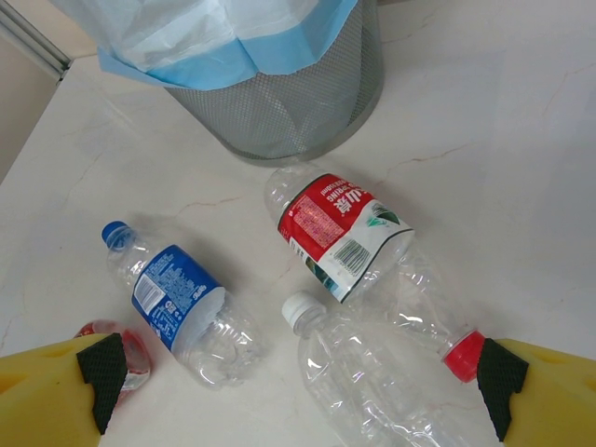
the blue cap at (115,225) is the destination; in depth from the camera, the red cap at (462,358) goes farther
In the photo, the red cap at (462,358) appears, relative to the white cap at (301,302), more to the right.
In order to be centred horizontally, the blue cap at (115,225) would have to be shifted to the right.
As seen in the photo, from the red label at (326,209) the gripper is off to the left.
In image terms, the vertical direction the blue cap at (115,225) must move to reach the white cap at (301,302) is down.
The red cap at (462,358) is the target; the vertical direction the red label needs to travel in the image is down.
